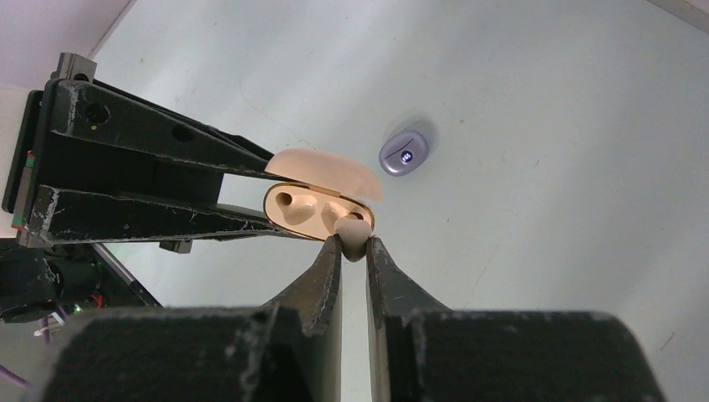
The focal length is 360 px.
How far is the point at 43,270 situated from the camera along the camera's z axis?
1.415ft

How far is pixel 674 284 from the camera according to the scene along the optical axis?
399mm

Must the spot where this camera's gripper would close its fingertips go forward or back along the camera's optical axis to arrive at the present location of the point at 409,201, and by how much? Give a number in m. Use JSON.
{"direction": "forward", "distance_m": 0.311}

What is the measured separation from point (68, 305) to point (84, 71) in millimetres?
501

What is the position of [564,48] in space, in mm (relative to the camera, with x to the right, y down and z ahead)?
(259, -193, 445)

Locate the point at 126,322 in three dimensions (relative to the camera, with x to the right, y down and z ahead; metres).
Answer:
(-0.022, 0.011, 0.034)

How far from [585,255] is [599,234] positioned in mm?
29

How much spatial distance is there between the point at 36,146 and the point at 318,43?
16.68 inches

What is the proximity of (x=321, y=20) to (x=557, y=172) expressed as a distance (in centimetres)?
37.4

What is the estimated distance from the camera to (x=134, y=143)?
0.487 feet

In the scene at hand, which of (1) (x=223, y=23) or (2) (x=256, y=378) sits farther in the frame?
(1) (x=223, y=23)

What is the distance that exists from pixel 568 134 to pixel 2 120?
1.629 ft

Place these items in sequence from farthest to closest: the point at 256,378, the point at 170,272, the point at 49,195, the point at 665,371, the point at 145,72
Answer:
the point at 145,72
the point at 170,272
the point at 665,371
the point at 49,195
the point at 256,378

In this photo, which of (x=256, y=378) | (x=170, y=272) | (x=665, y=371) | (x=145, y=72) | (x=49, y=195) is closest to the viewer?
(x=256, y=378)

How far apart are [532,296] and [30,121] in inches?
18.23

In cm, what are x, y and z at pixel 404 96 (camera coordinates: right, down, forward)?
(6.2, -14.0, 47.5)

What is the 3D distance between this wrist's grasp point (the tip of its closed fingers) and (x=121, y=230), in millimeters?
102

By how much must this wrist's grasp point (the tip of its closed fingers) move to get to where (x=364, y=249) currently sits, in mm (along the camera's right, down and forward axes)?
(3, -1, -26)

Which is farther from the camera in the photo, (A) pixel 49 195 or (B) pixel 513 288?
(B) pixel 513 288

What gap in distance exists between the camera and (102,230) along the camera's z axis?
0.149 metres

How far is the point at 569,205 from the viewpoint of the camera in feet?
1.398

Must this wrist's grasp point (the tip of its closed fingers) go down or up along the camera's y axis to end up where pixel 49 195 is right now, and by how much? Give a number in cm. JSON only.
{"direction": "up", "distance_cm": 2.0}

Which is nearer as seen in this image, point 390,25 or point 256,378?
point 256,378

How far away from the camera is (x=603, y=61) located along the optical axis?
435 mm

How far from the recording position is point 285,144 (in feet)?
1.634

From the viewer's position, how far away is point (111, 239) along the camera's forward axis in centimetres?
15.4

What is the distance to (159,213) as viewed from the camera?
0.526 ft
